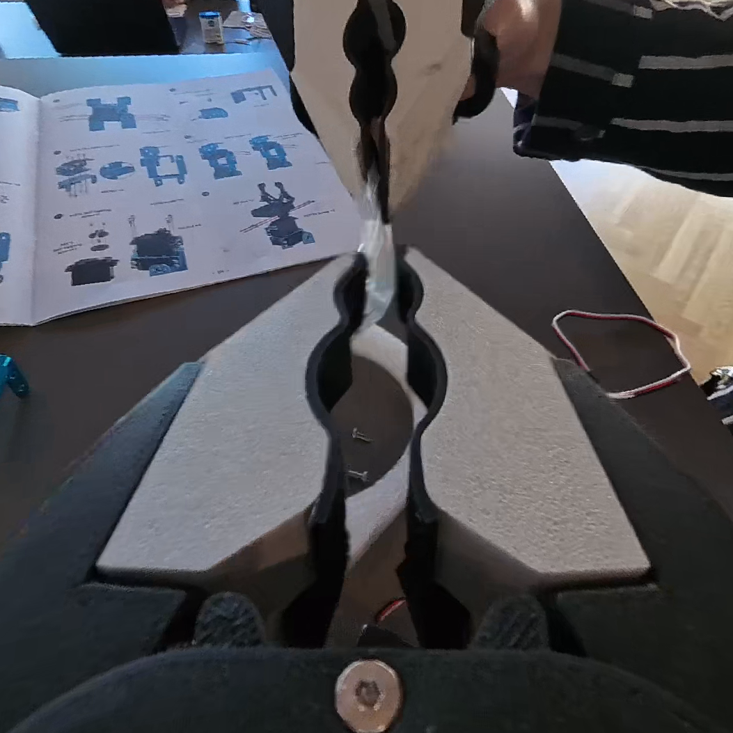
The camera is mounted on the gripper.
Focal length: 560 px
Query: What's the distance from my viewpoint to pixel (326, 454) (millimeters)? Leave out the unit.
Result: 81
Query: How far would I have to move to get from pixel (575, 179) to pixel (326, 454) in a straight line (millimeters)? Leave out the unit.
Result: 2489
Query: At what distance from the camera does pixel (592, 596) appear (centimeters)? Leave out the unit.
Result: 6.4
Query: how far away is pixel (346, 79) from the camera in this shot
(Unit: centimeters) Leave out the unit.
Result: 17.0
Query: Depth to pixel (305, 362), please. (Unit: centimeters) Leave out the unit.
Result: 9.7
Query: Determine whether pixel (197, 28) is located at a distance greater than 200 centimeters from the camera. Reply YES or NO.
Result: NO
